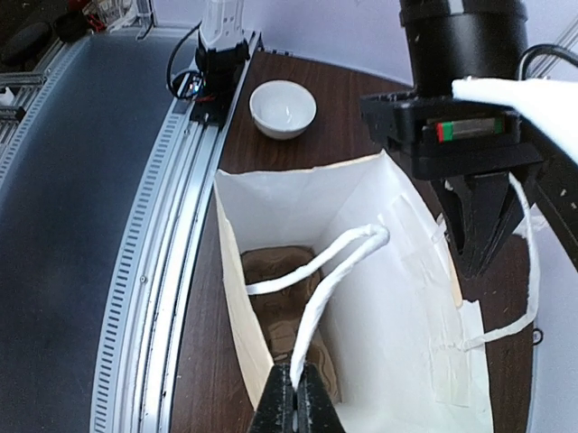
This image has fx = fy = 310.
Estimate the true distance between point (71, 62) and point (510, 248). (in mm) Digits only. 1128
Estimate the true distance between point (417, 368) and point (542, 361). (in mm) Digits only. 564
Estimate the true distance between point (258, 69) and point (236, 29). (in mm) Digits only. 213
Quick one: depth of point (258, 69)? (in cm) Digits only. 61.8
